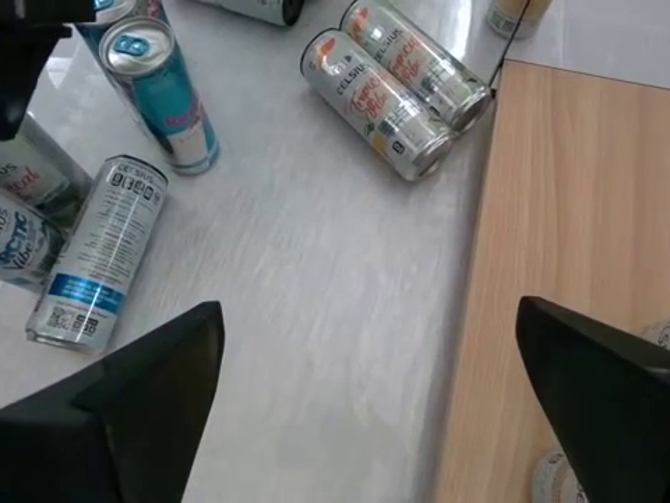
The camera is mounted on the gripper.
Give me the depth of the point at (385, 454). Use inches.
Approx. 13.3 in.
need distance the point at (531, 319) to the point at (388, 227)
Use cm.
Approx. 30.6 cm.
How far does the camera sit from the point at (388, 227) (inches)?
Approx. 15.9 in.
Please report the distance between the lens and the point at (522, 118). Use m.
Approx. 0.393 m.
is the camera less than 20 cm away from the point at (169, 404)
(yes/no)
Yes.
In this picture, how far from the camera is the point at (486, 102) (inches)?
Approx. 15.8 in.
